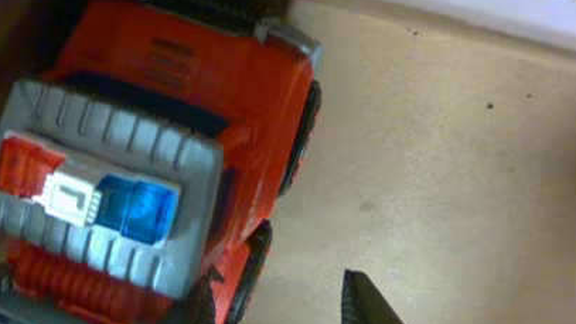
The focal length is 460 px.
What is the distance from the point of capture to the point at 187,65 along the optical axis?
0.104 meters

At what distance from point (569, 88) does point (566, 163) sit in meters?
0.022

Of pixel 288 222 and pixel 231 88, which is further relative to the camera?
pixel 288 222

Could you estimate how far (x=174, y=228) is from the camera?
9.4 cm

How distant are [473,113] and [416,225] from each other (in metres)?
0.038

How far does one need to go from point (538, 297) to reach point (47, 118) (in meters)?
0.149

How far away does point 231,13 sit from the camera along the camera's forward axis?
10.7 centimetres

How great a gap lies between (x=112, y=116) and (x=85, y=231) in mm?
25

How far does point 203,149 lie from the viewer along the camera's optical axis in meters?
0.093

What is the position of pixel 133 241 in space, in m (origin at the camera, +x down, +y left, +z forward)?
(0.016, 0.032, 0.094)

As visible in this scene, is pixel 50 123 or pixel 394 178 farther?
pixel 394 178

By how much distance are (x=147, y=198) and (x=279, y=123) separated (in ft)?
0.113

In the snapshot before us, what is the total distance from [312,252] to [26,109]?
0.095 m

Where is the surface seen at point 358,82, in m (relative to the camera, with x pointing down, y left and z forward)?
(-0.023, -0.020, 0.134)

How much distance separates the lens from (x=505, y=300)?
0.151 metres

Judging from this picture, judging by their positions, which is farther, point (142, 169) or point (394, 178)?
point (394, 178)

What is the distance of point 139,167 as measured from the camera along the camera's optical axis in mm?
95

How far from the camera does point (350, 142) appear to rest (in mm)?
140

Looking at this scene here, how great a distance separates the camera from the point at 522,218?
0.142 m

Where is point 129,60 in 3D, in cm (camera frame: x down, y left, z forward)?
(-2.4, 3.7, 10.5)

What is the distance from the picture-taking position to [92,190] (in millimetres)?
91
